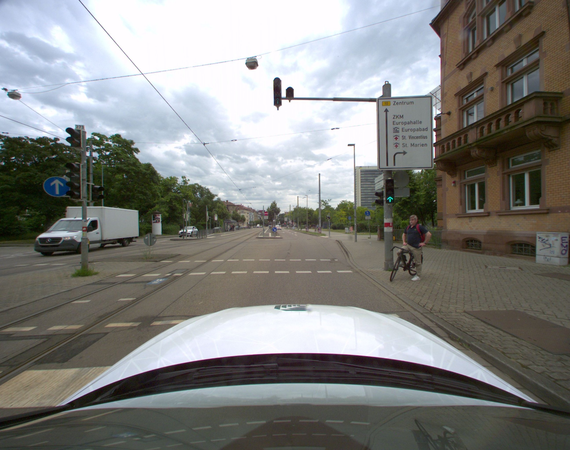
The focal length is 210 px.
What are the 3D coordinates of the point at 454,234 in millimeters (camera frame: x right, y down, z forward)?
(8597, 544, 11055)

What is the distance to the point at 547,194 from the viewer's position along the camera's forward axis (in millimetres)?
7360

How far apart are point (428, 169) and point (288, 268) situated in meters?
5.83

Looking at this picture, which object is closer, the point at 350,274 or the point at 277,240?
the point at 350,274

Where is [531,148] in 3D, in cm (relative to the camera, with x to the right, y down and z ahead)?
(895, -274, 787)

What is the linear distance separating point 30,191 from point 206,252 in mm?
27676

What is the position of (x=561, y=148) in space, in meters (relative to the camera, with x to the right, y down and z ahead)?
(8.92, -2.43, 6.98)

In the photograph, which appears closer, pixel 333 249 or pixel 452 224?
pixel 452 224

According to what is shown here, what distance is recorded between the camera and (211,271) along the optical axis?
7129 millimetres

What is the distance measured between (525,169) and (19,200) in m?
39.2

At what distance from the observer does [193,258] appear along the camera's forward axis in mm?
10546

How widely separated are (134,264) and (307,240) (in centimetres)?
1716

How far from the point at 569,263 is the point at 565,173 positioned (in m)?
2.86

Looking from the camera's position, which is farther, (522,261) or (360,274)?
(522,261)

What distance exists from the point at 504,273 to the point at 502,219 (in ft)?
13.8

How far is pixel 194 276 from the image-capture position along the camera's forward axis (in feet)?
21.5

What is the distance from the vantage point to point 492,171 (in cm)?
920

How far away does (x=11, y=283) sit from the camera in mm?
5775

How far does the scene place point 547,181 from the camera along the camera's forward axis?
7.37m

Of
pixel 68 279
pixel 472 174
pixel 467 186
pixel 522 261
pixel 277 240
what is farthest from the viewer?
pixel 277 240

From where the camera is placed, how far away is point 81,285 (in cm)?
564

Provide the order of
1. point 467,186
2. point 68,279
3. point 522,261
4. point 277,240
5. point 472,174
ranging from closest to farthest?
point 68,279 → point 522,261 → point 467,186 → point 472,174 → point 277,240

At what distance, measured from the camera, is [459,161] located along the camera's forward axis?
35.3 ft
